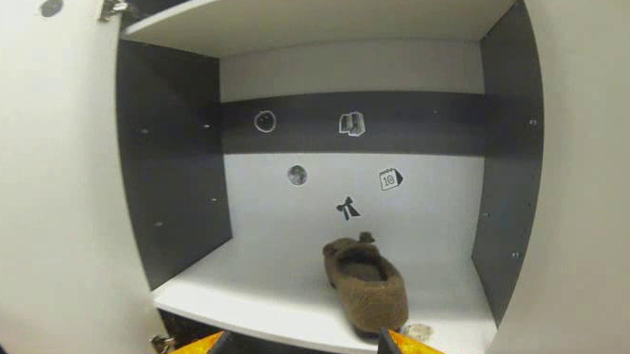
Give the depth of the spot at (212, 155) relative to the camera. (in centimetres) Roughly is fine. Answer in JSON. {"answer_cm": 57}
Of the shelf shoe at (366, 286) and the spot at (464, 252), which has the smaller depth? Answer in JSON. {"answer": "shelf shoe at (366, 286)"}
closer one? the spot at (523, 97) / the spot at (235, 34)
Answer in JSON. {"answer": "spot at (523, 97)"}
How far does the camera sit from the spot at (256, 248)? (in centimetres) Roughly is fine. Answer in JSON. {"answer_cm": 57}
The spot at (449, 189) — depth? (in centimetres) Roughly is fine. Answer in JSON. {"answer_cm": 50}
